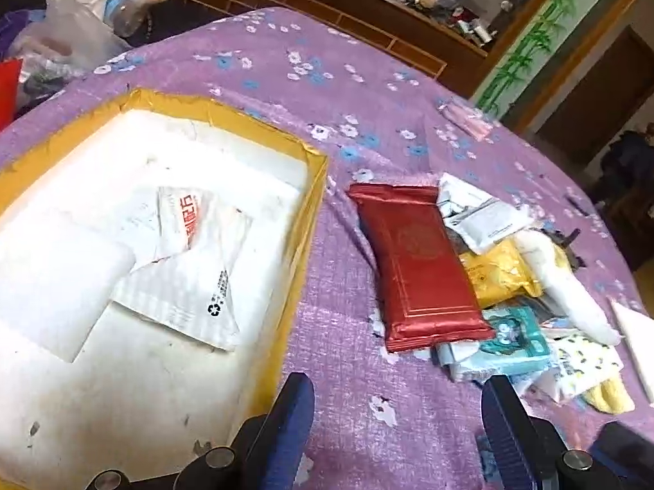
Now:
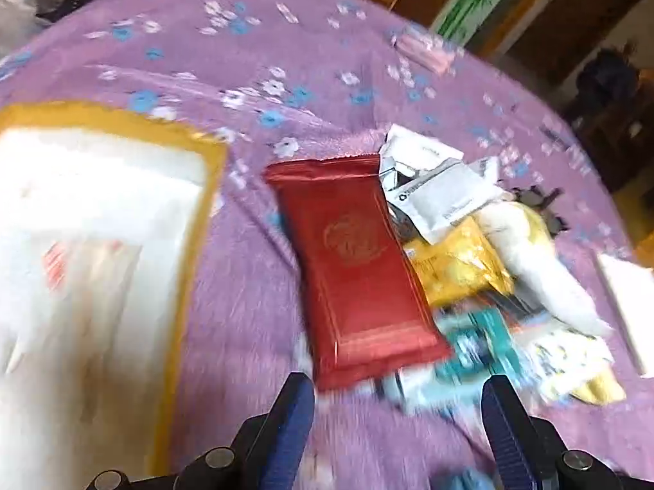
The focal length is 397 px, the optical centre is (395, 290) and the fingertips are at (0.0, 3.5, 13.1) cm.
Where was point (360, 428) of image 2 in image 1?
[418, 383]
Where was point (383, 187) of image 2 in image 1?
[440, 212]
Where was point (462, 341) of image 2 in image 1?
[502, 327]
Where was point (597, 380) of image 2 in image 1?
[610, 387]
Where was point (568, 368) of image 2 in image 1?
[585, 370]
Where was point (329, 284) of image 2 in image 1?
[402, 270]
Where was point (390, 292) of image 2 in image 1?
[448, 284]
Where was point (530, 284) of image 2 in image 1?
[555, 297]
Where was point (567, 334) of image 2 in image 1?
[585, 342]
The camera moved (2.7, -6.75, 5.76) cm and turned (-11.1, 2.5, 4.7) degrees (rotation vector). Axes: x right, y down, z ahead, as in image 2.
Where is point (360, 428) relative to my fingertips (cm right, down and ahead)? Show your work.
Match in image 1: (418, 383)
Lens distortion: small
Without the rotation = (418, 383) rotated by (11.1, -2.5, -4.7) degrees = (404, 303)
Shift in y = 303 − 428 = -125 px
Pixels from centre = 303 − 290 = 13 px
Depth = (focal length × move down − pixels from centre × move ahead) / shift = (397 × (-6.75) − 13 × 5.76) / (-125) = (-2679.75 − 74.88) / (-125) = -2754.63 / (-125) = 22.0 cm
Right of the camera ≈ -2.0 cm
Down from the camera ≈ 8.0 cm
From the fingertips = (right, down, depth) − fingertips = (-2.0, 8.0, 22.0) − (0.0, 3.5, 13.1) = (-2.0, 4.5, 8.9) cm
Between the fingers? no
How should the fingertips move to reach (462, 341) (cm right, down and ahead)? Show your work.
Match in image 1: (502, 327)
Lens distortion: small
Without the rotation = (502, 327) rotated by (11.1, -2.5, -4.7) degrees = (483, 242)
Shift in y = 242 − 341 = -99 px
Pixels from centre = 242 − 290 = -48 px
Depth = (focal length × move down − pixels from centre × move ahead) / shift = (397 × (-6.75) − (-48) × 5.76) / (-99) = (-2679.75 − (-276.48)) / (-99) = -2403.27 / (-99) = 24.3 cm
Right of the camera = (x − centre x) × depth / focal length = (462 − 395) × 24.3 / 397 = 4.1 cm
Down from the camera = (y − centre y) × depth / focal length = (341 − 290) × 24.3 / 397 = 3.1 cm
From the fingertips = (right, down, depth) − fingertips = (4.1, 3.1, 24.3) − (0.0, 3.5, 13.1) = (4.1, -0.4, 11.2) cm
Between the fingers? no
